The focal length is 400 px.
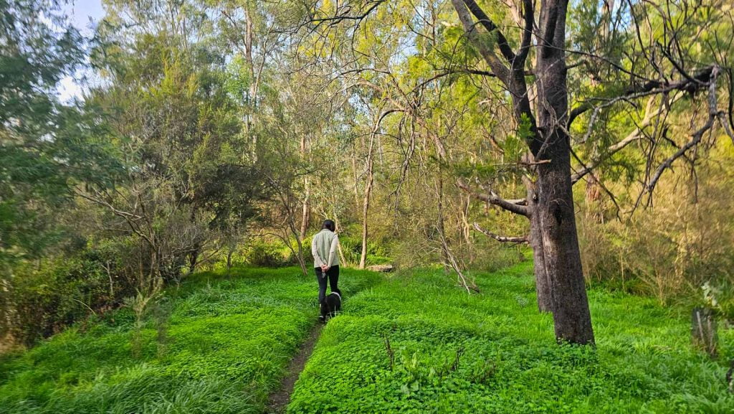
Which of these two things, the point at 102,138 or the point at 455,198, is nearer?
the point at 102,138

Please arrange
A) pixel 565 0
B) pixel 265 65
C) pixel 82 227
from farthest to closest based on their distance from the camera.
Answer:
1. pixel 265 65
2. pixel 82 227
3. pixel 565 0

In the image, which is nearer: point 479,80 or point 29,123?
point 29,123

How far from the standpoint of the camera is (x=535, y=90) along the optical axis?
8555 millimetres

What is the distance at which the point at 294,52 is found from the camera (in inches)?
351

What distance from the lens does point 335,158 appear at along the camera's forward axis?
16938mm

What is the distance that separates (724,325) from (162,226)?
12816 mm

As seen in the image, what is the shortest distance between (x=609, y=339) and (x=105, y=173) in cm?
892

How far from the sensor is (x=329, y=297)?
882 centimetres

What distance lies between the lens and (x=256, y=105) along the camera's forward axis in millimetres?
15578

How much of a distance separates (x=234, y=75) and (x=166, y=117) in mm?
10787

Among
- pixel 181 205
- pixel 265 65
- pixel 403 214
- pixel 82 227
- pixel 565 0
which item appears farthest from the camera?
pixel 265 65

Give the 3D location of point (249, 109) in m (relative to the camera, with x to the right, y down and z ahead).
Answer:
(-4.44, -3.69, 14.98)

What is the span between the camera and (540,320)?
314 inches

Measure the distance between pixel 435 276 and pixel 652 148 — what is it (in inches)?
410

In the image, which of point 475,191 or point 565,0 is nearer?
point 565,0

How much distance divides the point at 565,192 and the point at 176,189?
36.1ft

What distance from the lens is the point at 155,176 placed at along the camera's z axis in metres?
11.7

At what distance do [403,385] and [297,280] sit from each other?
9.37m

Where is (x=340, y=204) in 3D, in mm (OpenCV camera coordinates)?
(-1278, -136, 18812)

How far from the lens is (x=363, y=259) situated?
16906 millimetres

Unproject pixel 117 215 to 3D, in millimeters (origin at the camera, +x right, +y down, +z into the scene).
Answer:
(-6348, 219, 10055)

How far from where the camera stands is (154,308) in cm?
583
